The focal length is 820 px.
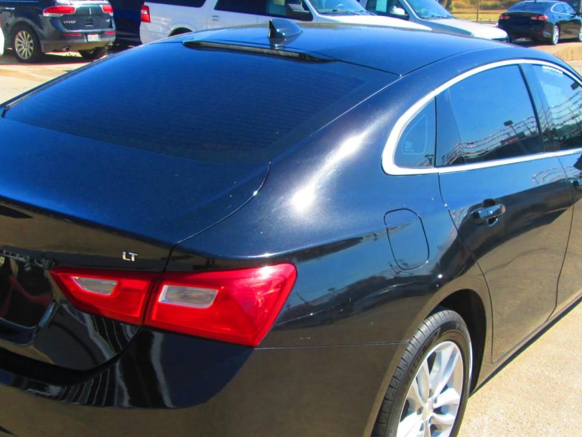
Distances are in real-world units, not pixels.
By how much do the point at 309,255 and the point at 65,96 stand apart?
57.2 inches

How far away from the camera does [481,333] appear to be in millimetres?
3335

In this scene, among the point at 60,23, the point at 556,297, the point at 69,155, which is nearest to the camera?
the point at 69,155

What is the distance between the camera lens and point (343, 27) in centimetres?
413

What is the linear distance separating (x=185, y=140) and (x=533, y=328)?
202 centimetres

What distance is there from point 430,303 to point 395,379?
0.96 ft

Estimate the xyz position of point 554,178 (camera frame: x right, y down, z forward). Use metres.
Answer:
(1.23, -0.19, 3.81)

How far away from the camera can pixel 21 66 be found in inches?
629

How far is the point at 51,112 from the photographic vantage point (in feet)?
10.4

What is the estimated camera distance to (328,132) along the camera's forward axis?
278cm

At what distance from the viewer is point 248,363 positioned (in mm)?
2225

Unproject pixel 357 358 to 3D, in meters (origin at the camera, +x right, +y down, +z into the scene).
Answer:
(0.21, 0.43, 2.52)

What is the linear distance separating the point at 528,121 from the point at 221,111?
1.59 meters

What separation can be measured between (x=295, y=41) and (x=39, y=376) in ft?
6.24

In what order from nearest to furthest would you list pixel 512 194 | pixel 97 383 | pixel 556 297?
pixel 97 383
pixel 512 194
pixel 556 297

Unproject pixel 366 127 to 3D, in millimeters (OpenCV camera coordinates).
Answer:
(261, -314, 2854)

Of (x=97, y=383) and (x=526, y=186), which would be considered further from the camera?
(x=526, y=186)

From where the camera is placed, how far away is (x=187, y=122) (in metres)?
2.94

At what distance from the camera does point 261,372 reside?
2.26 metres

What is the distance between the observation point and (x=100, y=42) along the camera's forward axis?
16558mm

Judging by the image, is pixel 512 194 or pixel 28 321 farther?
pixel 512 194

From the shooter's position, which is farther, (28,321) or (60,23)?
(60,23)

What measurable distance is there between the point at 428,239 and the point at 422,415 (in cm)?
66
